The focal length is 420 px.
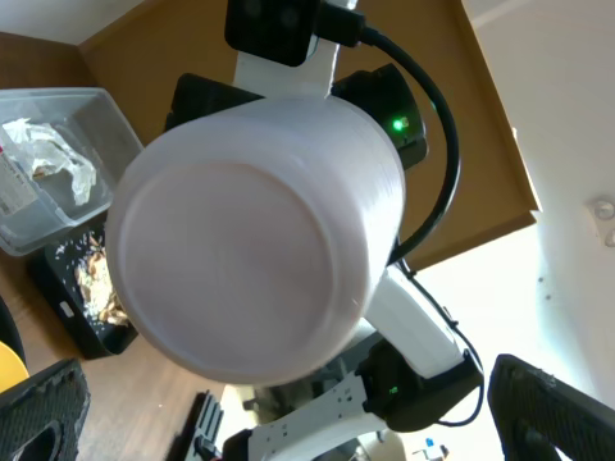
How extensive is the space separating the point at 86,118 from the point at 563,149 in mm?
2699

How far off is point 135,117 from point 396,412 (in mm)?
865

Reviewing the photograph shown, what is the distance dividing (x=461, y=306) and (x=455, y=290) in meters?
0.14

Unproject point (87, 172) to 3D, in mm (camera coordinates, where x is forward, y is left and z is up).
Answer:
(706, 383, 102)

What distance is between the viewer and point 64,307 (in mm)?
544

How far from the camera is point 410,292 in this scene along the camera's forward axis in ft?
1.26

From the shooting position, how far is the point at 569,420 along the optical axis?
0.07 metres

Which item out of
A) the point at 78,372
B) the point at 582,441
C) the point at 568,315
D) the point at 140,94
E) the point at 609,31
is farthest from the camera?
the point at 568,315

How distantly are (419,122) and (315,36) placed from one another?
10.4 cm

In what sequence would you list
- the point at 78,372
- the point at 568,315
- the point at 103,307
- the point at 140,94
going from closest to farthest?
the point at 78,372 < the point at 103,307 < the point at 140,94 < the point at 568,315

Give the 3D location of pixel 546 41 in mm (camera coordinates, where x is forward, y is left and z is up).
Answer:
(2413, -1360, 1079)

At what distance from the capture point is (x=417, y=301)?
39.2 cm

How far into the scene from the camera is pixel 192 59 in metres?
0.93

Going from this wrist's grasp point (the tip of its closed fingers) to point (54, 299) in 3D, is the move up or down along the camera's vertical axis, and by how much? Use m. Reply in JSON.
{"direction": "down", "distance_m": 0.058}

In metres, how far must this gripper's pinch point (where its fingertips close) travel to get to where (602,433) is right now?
0.06

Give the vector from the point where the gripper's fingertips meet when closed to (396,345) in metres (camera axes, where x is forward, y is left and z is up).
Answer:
(0.326, -0.094, -0.081)

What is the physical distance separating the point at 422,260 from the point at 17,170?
0.89 meters

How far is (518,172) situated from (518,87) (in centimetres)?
183.6

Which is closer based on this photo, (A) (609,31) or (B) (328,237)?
(B) (328,237)

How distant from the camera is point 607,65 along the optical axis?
242.0 cm

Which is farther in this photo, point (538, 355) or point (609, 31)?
point (538, 355)

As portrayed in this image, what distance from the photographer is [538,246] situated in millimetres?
2757

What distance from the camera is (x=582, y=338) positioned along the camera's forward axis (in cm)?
289.8

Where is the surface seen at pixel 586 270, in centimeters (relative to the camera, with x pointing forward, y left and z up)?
(277.0, -181.4, -26.3)

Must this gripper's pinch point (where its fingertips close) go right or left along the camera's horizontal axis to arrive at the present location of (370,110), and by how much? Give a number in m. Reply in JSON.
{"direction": "right", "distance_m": 0.045}

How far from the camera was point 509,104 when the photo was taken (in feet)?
8.32

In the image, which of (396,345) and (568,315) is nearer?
(396,345)
